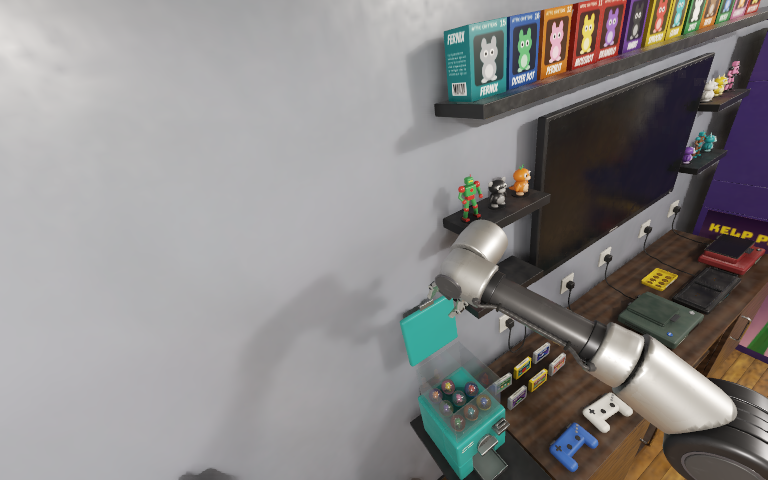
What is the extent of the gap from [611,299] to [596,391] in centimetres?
54.6

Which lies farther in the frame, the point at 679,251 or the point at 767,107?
the point at 679,251

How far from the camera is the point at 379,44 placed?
62.5 cm

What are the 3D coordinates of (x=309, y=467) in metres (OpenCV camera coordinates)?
(-0.242, 0.740, 0.996)

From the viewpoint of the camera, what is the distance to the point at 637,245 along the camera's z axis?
5.665ft

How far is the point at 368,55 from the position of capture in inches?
24.50

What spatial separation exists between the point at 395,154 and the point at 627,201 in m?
1.153

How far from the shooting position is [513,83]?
0.701 metres

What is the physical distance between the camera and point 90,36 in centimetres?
42.6

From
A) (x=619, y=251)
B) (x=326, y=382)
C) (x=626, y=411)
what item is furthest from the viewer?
(x=619, y=251)

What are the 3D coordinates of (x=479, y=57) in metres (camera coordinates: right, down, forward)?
(0.195, -0.373, 0.626)

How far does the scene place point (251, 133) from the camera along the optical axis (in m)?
0.568

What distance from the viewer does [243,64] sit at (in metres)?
0.524

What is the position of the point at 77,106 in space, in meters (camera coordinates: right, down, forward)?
(-0.445, -0.194, 0.444)

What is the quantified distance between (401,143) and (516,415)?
1063mm

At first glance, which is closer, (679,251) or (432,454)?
(432,454)

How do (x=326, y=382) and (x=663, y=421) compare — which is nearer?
(x=663, y=421)

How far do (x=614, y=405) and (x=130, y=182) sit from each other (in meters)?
1.499

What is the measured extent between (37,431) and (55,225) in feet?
1.345

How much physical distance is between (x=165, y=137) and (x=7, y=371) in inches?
18.71

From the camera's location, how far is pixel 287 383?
0.824 meters

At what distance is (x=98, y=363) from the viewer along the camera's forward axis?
57.9cm

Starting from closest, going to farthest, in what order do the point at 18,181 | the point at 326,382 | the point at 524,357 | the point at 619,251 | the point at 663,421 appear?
1. the point at 663,421
2. the point at 18,181
3. the point at 326,382
4. the point at 524,357
5. the point at 619,251
